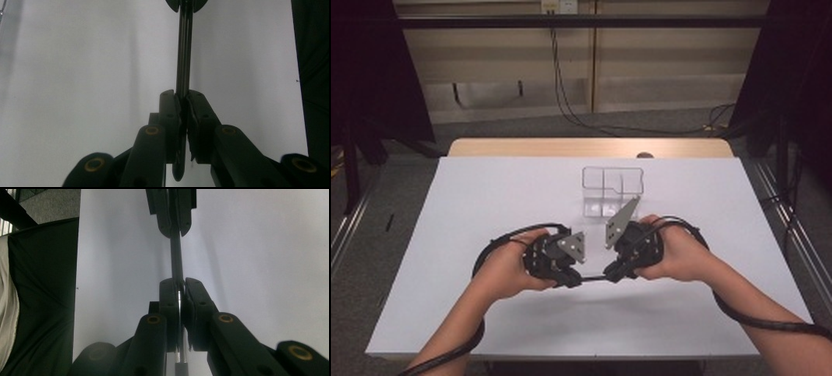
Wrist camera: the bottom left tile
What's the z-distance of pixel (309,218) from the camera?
About 18.0 cm.

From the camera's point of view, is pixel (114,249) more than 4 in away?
yep

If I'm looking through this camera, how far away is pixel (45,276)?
Maybe 29.3 cm.

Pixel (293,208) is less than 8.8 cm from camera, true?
nope

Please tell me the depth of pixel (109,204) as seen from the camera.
Around 20.4 cm.

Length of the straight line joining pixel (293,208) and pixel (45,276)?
Straight line: 37.3 cm.

